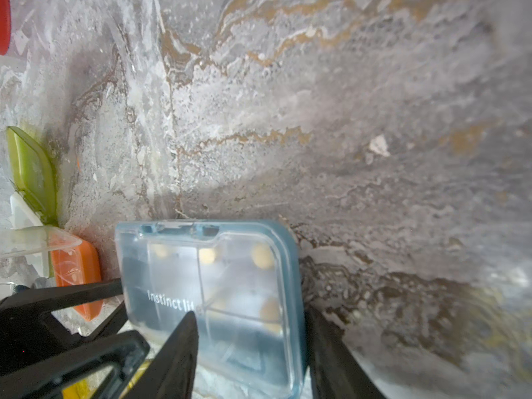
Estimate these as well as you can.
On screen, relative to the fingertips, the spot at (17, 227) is higher.
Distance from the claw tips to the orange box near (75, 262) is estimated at 182 mm.
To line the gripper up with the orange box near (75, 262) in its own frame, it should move 155 mm left and 45 mm down.
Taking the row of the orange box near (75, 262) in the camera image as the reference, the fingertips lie below it.
